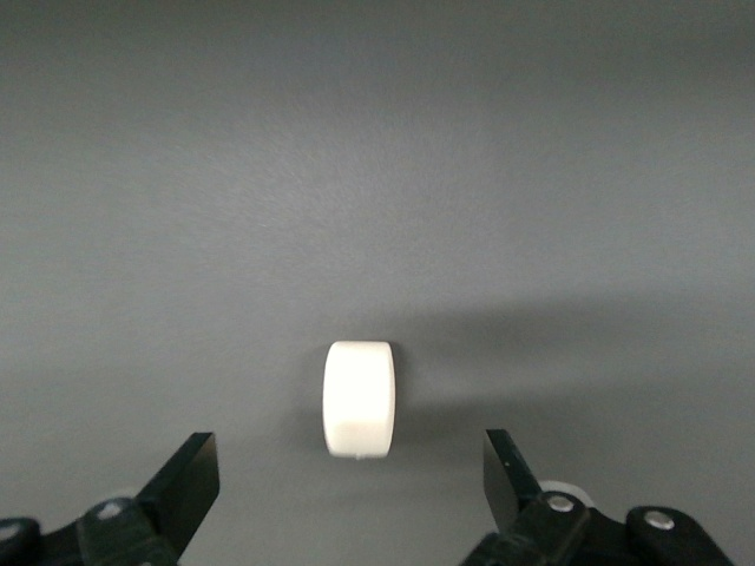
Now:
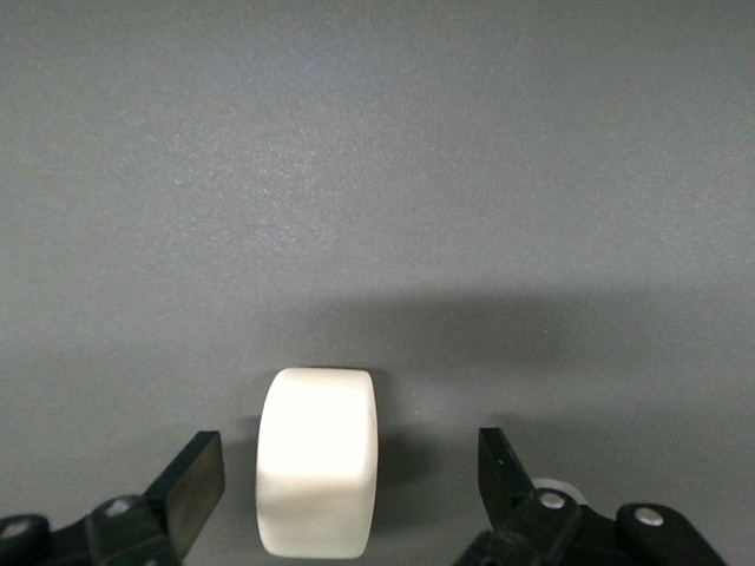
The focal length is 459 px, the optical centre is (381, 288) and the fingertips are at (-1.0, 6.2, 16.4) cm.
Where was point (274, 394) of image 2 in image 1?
[331, 360]
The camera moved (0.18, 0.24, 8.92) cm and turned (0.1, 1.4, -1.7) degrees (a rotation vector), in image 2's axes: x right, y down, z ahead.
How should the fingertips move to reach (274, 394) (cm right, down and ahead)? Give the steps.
Same point in image 1: (331, 360)
Lens distortion: small
With the camera's turn undone = (331, 360) rotated by (-0.1, -1.4, 1.7) degrees = (317, 359)
Parallax in x = 317 - 274 = 43 px
Pixels from centre = 317 - 381 = -64 px
Depth = (focal length * move right - pixels from centre * move ahead) / parallax = (459 * 0.18 - (-64) * 8.92) / 43 = (82.62 - (-570.88)) / 43 = 653.5 / 43 = 15.2 cm
Right of the camera = (x - centre x) * depth / focal length = (274 - 381) * 15.2 / 459 = -3.5 cm
Down from the camera = (y - centre y) * depth / focal length = (394 - 288) * 15.2 / 459 = 3.5 cm
Offset = (right, down, depth) - fingertips = (-3.5, 3.5, 15.2) - (-1.0, 6.2, 16.4) = (-2.5, -2.7, -1.2) cm
Would closing now pinch that exact spot? no
